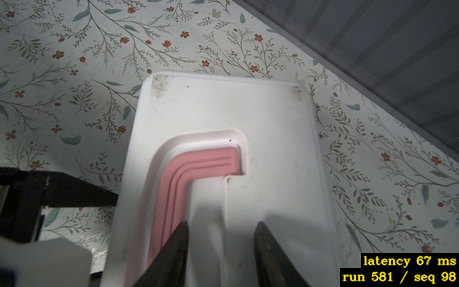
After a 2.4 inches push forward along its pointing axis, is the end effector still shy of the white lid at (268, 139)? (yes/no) No
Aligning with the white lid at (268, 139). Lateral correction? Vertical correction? 1.4 inches right, 1.5 inches up
